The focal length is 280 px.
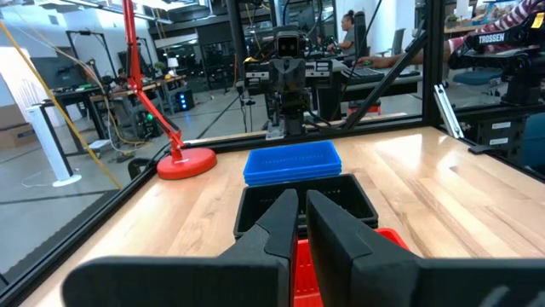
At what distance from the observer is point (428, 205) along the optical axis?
402mm

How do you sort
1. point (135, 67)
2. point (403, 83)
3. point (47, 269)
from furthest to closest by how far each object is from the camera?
point (403, 83), point (135, 67), point (47, 269)

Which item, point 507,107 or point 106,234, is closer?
point 106,234

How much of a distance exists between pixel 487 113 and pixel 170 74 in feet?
14.920

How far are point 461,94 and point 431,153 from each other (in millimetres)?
3660

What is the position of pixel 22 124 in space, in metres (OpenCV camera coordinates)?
(-3.706, -0.471, 4.012)

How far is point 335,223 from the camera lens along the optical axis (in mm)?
75

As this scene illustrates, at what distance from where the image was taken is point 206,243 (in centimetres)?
39.7

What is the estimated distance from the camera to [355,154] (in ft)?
2.035

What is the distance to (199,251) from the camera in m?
0.382

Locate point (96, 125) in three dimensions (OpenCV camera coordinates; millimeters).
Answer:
(-2528, -431, 3885)

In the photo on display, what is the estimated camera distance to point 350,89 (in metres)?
1.087

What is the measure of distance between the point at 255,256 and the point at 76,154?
4.939m

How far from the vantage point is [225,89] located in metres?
4.738

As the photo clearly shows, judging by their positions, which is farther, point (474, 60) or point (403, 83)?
point (403, 83)

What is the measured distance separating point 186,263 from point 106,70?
5.093 m

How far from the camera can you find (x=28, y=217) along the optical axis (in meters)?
2.451
